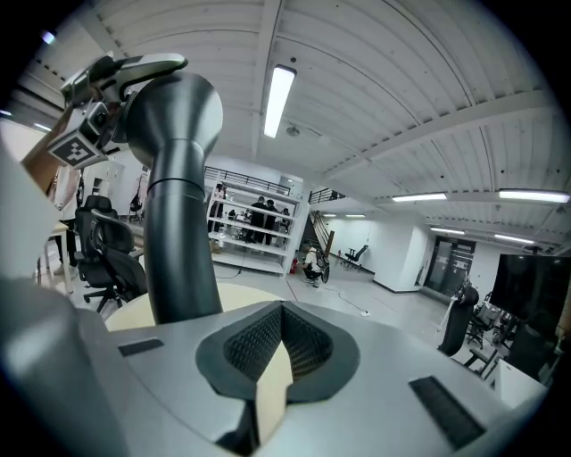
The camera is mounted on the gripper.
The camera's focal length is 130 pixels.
**The spot at pixel x=352, y=162 vs the spot at pixel x=364, y=152: is the first one nearer the camera? True or false?**
False.

**checking depth order, the spot at pixel x=258, y=162 or the spot at pixel x=241, y=296 nearer the camera?**
The spot at pixel x=241, y=296.

**The spot at pixel x=352, y=162 and the spot at pixel x=401, y=194: distance?**
About 2.00 metres.

**Report the depth value at the spot at pixel x=335, y=287.**
About 3.34 metres.

**The spot at pixel x=364, y=152 from the spot at pixel x=258, y=162, distance?**
About 2.47 metres.

**what depth is the spot at pixel x=315, y=259 at**
About 3.25 metres.

